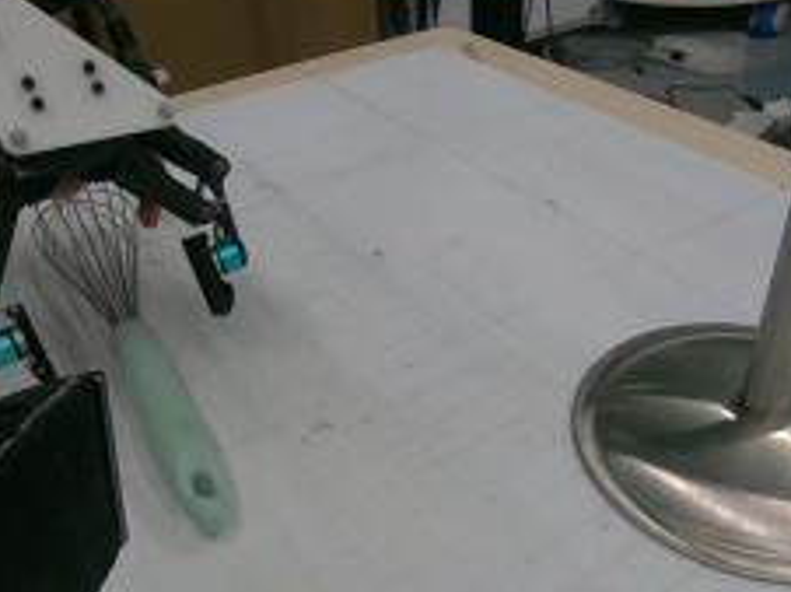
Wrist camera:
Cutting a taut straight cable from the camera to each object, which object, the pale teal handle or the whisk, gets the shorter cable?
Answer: The pale teal handle.
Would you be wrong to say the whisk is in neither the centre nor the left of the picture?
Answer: Yes.
